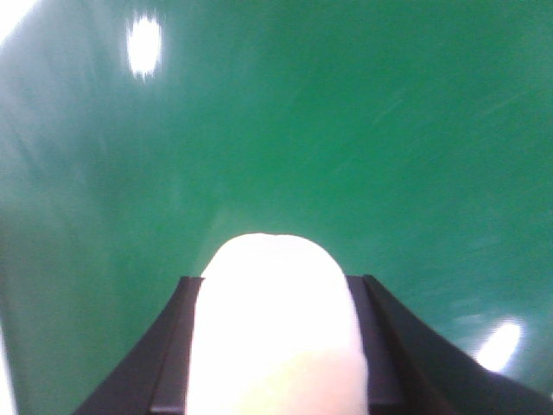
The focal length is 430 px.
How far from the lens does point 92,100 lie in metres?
0.261

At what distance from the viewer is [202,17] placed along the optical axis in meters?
0.272

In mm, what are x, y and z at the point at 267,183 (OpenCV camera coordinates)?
(-6, -6, 271)

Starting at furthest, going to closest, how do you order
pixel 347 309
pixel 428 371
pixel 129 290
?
pixel 129 290
pixel 347 309
pixel 428 371

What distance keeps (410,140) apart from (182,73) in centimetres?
15.3

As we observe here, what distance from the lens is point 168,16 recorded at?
0.270m

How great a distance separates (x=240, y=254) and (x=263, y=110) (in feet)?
0.575

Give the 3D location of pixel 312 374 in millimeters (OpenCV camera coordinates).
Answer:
(7, 36, 85)

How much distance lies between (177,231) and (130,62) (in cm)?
10.9

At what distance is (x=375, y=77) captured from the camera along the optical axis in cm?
28.1

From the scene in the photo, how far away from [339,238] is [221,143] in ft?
0.315

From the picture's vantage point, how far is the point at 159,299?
0.260 metres

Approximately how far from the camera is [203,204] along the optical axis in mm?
266

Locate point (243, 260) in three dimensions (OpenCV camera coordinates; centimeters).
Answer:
(-0.8, 1.7, 11.0)

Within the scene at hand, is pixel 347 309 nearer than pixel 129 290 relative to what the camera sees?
Yes

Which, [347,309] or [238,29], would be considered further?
[238,29]

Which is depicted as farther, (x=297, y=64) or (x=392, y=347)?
(x=297, y=64)

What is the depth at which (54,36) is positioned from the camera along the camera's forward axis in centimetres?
26.1

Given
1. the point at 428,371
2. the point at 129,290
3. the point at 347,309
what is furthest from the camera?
the point at 129,290

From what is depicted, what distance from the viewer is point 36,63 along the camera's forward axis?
25.8 centimetres

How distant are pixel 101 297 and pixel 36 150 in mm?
96

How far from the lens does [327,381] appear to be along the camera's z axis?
8.4 centimetres

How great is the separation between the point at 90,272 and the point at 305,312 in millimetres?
198
